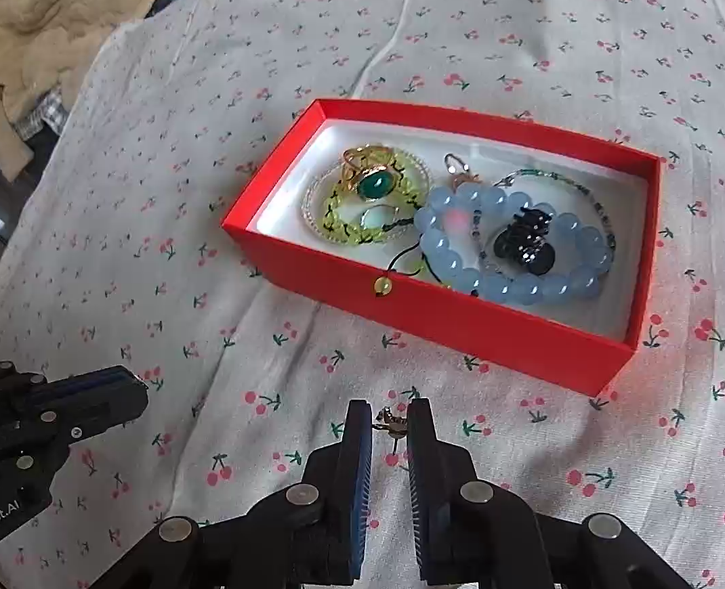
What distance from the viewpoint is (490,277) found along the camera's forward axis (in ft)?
0.501

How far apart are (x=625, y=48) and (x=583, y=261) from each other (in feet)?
0.762

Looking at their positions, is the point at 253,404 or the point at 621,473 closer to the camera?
the point at 621,473

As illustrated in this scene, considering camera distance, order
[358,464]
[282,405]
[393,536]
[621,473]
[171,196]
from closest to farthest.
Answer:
[358,464] → [621,473] → [393,536] → [282,405] → [171,196]

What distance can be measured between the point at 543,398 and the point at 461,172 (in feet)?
0.359

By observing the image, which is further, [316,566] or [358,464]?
[358,464]

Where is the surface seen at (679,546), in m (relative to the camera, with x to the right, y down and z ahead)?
(0.127, 0.103, 0.109)

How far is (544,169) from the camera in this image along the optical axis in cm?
17.0

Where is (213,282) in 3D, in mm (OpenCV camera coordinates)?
(-88, -7, 235)

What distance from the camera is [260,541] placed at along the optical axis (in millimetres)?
61

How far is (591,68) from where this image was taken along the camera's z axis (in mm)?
236

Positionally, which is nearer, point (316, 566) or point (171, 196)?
point (316, 566)

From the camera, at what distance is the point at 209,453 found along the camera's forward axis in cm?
19.2

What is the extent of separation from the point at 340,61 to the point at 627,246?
0.878 feet

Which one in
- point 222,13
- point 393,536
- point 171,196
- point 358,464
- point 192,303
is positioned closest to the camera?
point 358,464

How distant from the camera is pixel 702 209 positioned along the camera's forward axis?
0.169 metres

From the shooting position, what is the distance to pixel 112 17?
60.9 cm

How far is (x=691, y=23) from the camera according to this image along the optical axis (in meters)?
0.212

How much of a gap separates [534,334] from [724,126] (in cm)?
23.6

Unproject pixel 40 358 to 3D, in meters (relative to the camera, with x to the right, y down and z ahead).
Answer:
(-0.275, 0.051, 0.273)

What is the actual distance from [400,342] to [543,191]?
9.6 cm

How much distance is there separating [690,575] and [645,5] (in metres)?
0.403

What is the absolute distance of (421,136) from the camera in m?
0.196
